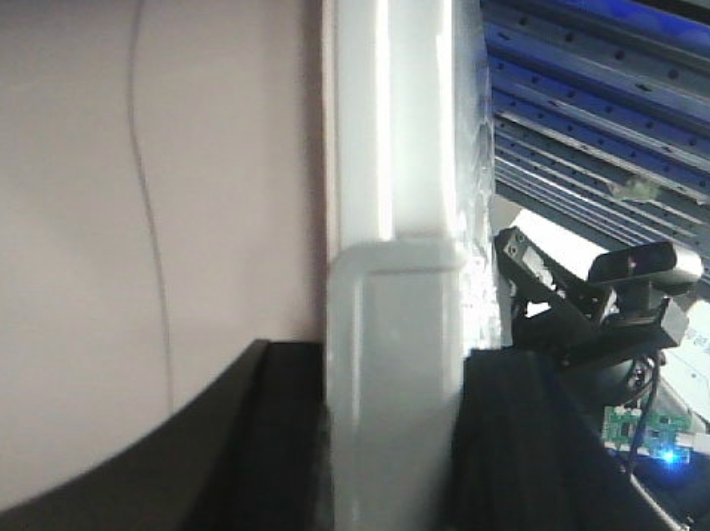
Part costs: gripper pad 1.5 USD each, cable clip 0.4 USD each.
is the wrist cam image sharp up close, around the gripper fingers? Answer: No, the gripper fingers close to the camera are blurry.
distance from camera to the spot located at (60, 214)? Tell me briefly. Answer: Maybe 5.7 in.
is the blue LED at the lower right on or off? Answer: on
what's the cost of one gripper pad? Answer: 1.5 USD
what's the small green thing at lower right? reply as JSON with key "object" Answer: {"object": "circuit board"}
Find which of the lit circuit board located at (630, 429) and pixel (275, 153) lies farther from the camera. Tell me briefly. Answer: The lit circuit board located at (630, 429) is further.
